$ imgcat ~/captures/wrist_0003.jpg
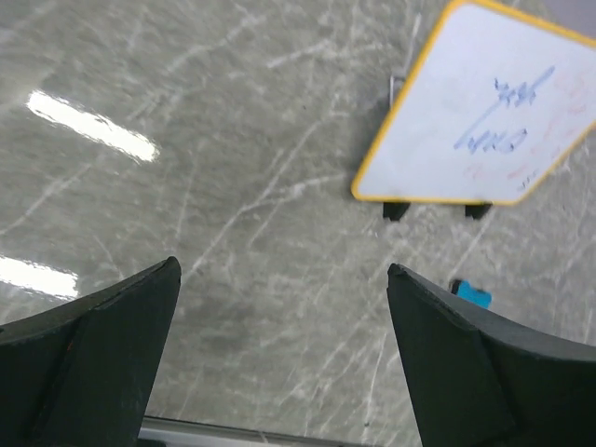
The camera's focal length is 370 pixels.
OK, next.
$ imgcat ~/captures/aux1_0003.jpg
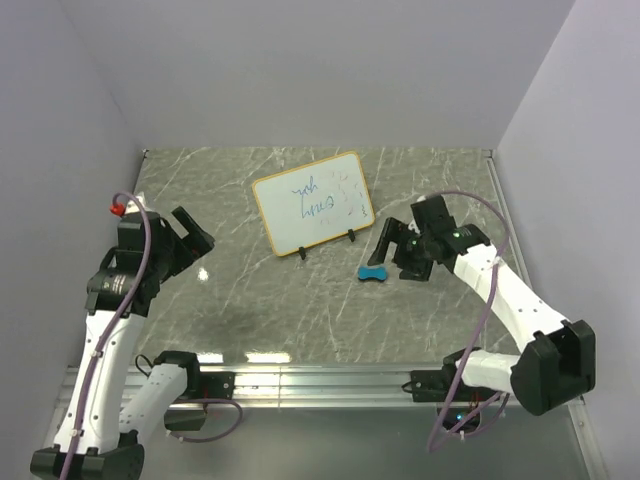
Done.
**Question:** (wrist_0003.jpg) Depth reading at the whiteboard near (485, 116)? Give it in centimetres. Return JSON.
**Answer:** {"value_cm": 37.7}

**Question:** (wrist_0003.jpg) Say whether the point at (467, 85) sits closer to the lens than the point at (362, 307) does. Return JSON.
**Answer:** {"value": true}

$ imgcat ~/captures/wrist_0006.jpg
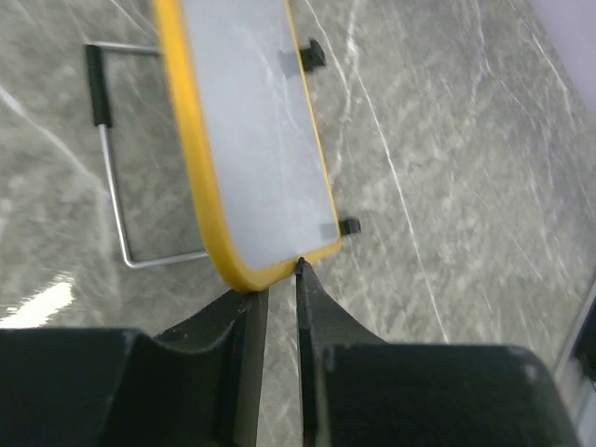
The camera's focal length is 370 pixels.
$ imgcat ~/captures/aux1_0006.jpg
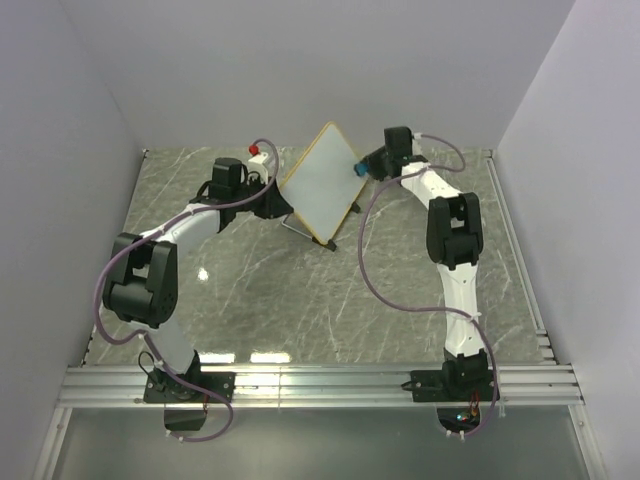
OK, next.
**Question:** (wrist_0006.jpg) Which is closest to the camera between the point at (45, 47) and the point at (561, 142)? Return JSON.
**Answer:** {"value": "point at (45, 47)"}

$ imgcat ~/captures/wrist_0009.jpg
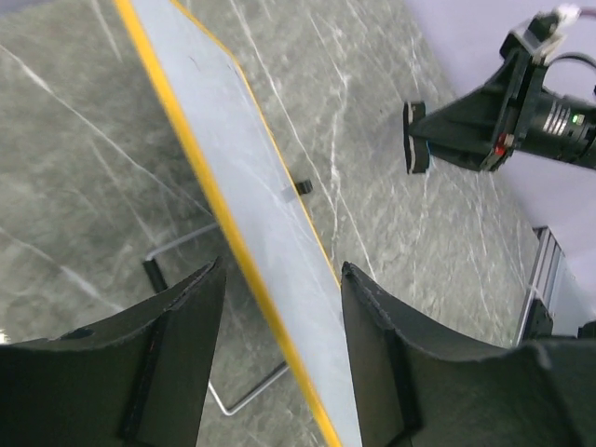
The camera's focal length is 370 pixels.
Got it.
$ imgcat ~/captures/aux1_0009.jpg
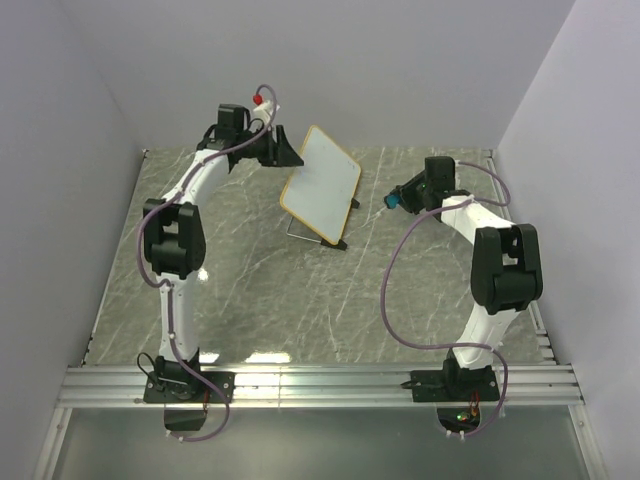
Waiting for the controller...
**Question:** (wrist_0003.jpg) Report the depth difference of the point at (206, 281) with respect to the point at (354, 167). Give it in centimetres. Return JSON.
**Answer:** {"value_cm": -6.8}

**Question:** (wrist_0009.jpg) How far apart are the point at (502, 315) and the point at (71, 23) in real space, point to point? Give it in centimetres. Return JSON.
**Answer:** {"value_cm": 68.7}

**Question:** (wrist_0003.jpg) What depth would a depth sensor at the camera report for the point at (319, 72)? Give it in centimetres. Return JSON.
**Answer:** {"value_cm": 40.0}

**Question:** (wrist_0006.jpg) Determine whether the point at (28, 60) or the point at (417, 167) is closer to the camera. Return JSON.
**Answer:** {"value": "point at (28, 60)"}

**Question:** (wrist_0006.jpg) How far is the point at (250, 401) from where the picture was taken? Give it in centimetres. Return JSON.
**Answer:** {"value_cm": 9.9}

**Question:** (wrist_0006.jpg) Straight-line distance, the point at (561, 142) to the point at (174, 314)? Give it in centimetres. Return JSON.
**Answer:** {"value_cm": 56.2}

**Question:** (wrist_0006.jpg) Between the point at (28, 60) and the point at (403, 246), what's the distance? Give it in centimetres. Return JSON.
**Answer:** {"value_cm": 32.1}

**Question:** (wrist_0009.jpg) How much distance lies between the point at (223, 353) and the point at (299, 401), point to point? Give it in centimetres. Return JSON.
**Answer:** {"value_cm": 9.5}

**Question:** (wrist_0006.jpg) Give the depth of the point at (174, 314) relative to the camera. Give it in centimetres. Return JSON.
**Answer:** {"value_cm": 24.4}

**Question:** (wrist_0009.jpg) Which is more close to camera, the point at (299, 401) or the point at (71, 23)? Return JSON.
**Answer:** {"value": "point at (71, 23)"}

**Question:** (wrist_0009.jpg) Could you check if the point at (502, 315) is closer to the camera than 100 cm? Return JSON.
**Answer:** {"value": true}

